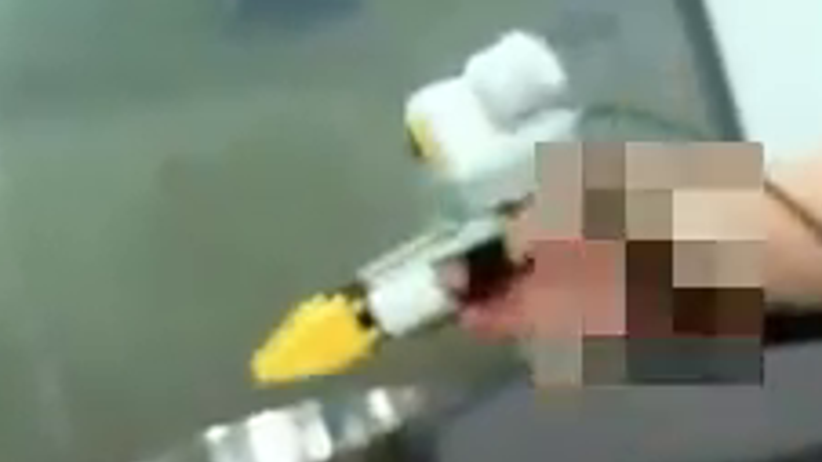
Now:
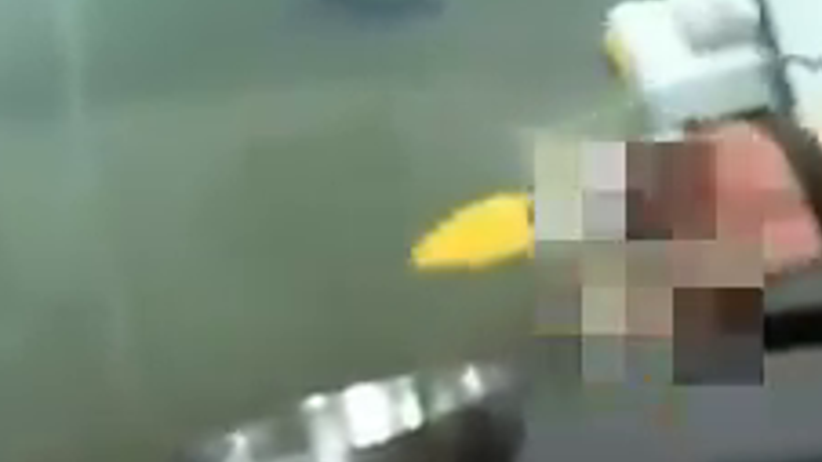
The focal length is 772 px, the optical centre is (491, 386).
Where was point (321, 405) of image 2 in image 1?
[223, 438]
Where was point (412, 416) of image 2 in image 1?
[321, 448]
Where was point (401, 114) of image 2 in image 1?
[326, 121]
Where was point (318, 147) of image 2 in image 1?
[240, 158]
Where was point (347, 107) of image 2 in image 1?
[270, 115]
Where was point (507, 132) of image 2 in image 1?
hidden
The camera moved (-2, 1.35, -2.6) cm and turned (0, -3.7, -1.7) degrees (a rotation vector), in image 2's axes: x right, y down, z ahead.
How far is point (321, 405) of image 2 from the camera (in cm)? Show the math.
Same point in image 1: (223, 438)
Lens distortion: too large to triangulate
Estimated depth: about 50.6 cm
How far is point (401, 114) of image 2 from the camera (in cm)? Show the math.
Same point in image 1: (326, 121)
Lens distortion: too large to triangulate
Estimated depth: about 92.7 cm
